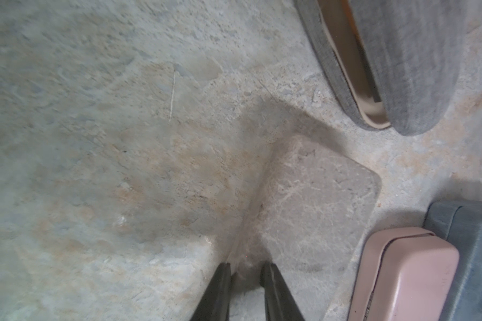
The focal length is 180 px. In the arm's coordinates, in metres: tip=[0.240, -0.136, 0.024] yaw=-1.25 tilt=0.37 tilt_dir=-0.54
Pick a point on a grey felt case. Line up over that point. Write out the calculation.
Grey felt case: at (390, 70)
Spot straight below the gripper: (249, 269)
Error right in the picture ≈ 0.057 m
Error up in the picture ≈ 0.091 m
Picture right, in the arm's axes = (cos(yaw), sin(yaw)) = (cos(-1.25), sin(-1.25)) = (0.315, -0.949)
Picture up, in the arm's axes = (-sin(yaw), cos(yaw)) = (0.949, 0.315)
Move = error right × picture right + error up × picture up = 0.057 × (0.315, -0.949) + 0.091 × (0.949, 0.315) = (0.104, -0.025) m
Goal = tip + move = (0.240, -0.136) + (0.104, -0.025) = (0.344, -0.161) m
Length of the move = √(0.104² + (-0.025)²) = 0.107 m
Already lined up (within 0.02 m)? 0.107 ≥ 0.02, so no
